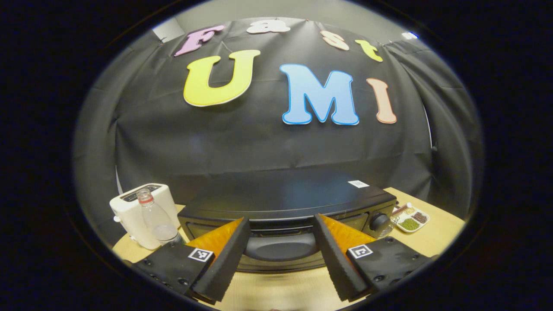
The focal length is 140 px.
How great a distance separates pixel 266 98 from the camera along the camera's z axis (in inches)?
18.19

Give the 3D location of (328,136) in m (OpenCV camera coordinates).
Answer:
(0.200, -0.096, 0.507)

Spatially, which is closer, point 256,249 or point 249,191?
point 256,249

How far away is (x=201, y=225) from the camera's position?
140mm

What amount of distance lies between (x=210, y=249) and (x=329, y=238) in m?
0.094

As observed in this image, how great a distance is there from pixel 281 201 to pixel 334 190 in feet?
0.305

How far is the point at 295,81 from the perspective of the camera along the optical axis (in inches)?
18.45

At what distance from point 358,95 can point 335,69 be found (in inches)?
7.21

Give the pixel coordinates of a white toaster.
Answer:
(138, 212)

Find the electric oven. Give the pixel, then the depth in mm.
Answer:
(287,205), 175 mm

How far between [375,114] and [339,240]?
0.699m

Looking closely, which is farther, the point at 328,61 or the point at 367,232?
the point at 328,61

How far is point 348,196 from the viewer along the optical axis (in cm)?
18.4

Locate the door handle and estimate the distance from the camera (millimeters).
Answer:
[281, 247], 108 millimeters

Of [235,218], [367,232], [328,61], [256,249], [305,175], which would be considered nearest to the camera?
[256,249]

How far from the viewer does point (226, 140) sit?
1.527ft

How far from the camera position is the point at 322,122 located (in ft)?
1.635

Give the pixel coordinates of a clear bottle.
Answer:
(155,220)

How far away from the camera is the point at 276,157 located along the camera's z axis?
49.6 centimetres

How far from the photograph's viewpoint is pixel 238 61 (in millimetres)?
439

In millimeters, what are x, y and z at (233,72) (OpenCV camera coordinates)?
(-177, -397, 446)
